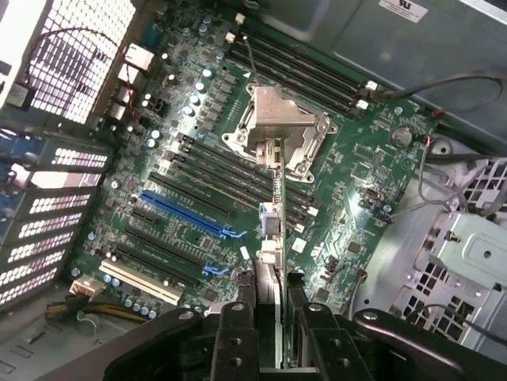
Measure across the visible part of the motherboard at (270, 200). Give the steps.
Actual size ≈ 29.2 cm
Endpoints: (109, 125), (374, 249)
Size in pixels = √((374 − 109)² + (249 − 125)²) = 293 px
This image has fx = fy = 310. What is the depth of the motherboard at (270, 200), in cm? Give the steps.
Depth = focal length × actual size / size in pixels = 310 × 29.2 / 293 = 30.9 cm
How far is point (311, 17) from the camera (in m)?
0.269
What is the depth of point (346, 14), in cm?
24.0
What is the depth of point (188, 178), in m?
0.314
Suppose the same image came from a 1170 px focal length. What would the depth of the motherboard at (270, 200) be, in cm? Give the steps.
Depth = focal length × actual size / size in pixels = 1170 × 29.2 / 293 = 116.6 cm
